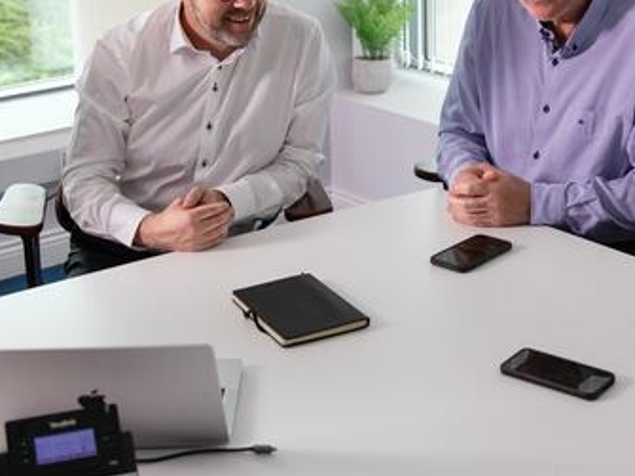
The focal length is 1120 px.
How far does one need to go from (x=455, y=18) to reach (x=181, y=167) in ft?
5.95

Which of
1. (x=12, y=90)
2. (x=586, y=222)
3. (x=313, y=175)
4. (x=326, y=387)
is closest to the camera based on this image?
(x=326, y=387)

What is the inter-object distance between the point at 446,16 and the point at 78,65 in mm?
1382

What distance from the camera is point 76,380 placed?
1.40 meters

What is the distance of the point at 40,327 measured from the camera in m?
1.88

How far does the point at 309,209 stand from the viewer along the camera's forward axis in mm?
2590

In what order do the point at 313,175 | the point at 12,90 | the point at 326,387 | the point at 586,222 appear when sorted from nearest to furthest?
the point at 326,387 → the point at 586,222 → the point at 313,175 → the point at 12,90

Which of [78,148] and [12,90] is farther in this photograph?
[12,90]

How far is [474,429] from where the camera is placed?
1520 millimetres

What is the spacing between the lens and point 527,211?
7.42 ft

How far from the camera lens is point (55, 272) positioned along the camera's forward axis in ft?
13.0

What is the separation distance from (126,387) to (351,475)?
0.30 metres

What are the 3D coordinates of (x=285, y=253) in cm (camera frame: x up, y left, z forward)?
(-3, 6, 215)

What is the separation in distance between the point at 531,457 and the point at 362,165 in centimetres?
285

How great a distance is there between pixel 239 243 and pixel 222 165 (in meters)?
0.52

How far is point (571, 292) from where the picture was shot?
6.31ft

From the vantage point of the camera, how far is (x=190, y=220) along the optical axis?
2164 mm

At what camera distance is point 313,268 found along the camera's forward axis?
2.06m

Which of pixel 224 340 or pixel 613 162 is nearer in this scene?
pixel 224 340

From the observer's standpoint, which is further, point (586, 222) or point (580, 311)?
point (586, 222)

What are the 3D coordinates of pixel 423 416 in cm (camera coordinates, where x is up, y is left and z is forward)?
(-24, -15, 156)

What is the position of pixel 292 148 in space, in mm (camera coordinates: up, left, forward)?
(219, 60, 2745)
